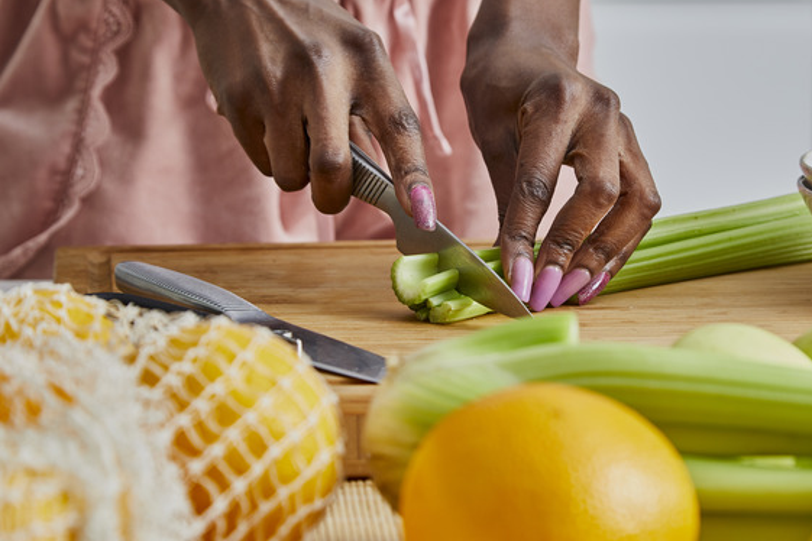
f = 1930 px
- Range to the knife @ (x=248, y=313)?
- Approximately 1050 mm.
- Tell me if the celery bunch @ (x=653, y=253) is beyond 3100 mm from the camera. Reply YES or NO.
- NO
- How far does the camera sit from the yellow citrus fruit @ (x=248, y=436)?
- 758 mm, roughly.
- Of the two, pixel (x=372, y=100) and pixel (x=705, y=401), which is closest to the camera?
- Pixel (x=705, y=401) sits closer.
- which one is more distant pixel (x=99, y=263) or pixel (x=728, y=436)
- Probably pixel (x=99, y=263).
